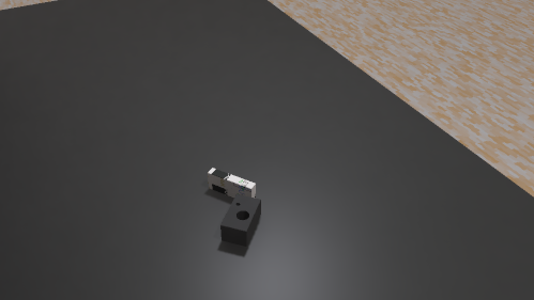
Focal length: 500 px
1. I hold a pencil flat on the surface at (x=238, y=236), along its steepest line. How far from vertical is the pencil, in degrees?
0
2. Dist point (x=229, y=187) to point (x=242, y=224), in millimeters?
113
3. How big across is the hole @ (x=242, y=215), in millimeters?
23
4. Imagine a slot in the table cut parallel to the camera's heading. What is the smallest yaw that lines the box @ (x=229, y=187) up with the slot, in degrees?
63
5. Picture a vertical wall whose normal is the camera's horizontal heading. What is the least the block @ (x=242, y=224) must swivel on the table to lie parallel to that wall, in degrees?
73
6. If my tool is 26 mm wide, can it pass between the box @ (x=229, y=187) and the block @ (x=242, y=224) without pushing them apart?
No.
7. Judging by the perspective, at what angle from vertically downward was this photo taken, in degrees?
52
